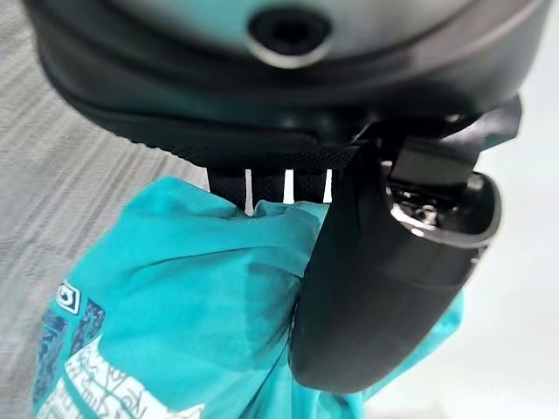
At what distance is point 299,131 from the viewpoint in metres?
0.066

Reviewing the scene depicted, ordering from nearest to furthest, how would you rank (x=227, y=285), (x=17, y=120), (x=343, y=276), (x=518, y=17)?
(x=518, y=17) → (x=343, y=276) → (x=227, y=285) → (x=17, y=120)

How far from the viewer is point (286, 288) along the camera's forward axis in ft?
0.315

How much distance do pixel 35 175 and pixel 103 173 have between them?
12.3cm

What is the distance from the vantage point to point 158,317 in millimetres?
105

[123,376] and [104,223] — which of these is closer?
[123,376]

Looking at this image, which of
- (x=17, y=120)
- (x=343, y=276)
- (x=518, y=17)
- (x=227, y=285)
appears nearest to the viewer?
(x=518, y=17)

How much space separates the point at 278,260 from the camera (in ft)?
0.316

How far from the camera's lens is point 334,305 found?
0.077m

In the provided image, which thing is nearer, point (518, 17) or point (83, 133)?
point (518, 17)

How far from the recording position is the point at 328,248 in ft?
0.252

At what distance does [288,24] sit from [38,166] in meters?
0.723

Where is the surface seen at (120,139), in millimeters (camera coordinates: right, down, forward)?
(-435, -204, 679)

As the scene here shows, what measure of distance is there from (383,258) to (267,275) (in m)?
0.046

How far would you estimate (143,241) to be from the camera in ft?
0.399

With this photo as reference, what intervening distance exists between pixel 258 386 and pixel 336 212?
6.9 centimetres

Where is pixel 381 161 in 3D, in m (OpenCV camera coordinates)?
(0.021, -0.014, 0.064)

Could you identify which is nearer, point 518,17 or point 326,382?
point 518,17

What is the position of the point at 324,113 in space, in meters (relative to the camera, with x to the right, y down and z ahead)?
(0.007, -0.024, 0.061)

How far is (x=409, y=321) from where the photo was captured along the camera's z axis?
72mm

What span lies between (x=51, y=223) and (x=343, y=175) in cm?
68.1

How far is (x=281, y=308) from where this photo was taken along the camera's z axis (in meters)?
0.097

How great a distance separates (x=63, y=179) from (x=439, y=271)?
737 mm
